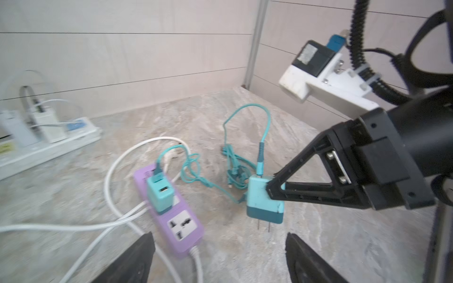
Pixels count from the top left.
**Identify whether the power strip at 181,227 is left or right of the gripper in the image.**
left

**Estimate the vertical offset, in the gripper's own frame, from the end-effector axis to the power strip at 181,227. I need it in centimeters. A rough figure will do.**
12 centimeters down

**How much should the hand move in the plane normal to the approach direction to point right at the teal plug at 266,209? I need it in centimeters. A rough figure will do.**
6 centimeters right and 5 centimeters down

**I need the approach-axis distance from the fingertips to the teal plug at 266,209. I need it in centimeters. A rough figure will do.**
7 centimeters

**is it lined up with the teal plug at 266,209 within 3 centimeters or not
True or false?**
false

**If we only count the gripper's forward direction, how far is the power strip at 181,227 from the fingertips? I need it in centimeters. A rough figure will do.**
11 centimeters

